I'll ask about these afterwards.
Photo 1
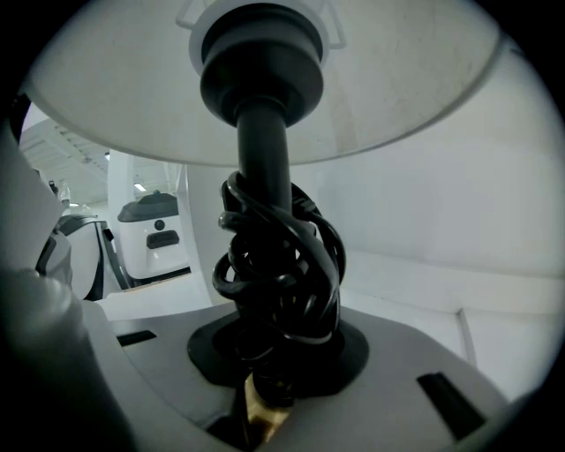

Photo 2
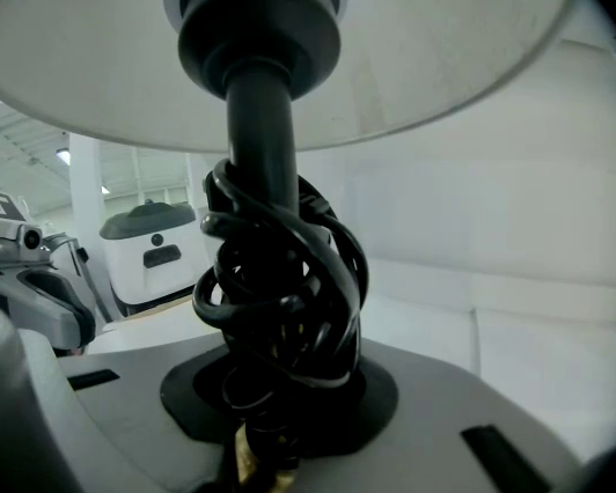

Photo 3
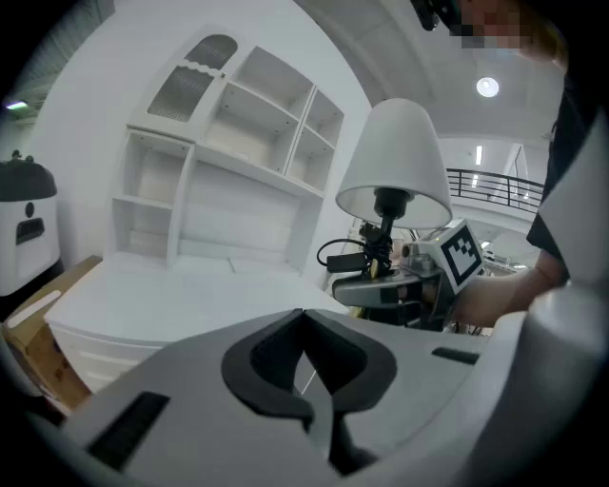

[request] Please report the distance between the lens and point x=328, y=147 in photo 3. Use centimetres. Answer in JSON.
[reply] {"answer_cm": 78.5}
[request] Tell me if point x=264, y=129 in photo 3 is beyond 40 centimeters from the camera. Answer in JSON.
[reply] {"answer": true}
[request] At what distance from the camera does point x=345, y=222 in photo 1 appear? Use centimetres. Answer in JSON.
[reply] {"answer_cm": 25.5}
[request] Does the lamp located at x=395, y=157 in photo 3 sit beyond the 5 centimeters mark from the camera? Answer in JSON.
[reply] {"answer": true}
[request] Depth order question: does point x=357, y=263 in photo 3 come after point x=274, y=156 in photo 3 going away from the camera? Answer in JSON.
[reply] {"answer": false}
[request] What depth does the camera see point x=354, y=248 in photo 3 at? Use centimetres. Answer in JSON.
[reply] {"answer_cm": 153.2}
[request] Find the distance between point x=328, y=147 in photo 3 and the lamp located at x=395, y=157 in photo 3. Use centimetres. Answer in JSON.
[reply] {"answer_cm": 83.9}
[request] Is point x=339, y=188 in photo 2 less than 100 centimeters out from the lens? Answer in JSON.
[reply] {"answer": true}
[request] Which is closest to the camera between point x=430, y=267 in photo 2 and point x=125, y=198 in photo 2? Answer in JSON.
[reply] {"answer": "point x=430, y=267 in photo 2"}
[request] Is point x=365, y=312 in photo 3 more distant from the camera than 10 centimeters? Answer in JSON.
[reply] {"answer": true}
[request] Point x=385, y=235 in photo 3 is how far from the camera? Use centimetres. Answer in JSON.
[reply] {"answer_cm": 16.6}
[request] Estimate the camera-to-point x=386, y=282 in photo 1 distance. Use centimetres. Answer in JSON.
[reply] {"answer_cm": 19.0}
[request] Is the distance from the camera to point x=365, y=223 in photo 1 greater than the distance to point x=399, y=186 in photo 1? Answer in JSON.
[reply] {"answer": true}
